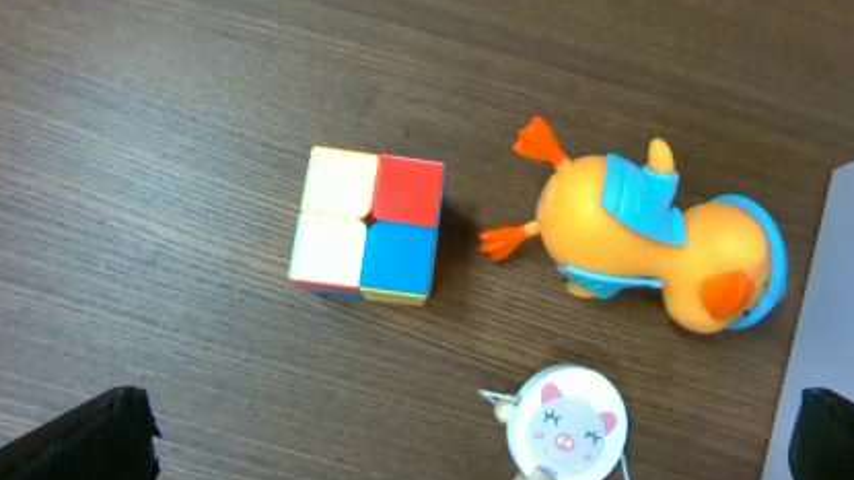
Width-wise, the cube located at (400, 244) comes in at 23 mm.
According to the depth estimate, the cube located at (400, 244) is 238 mm from the camera.
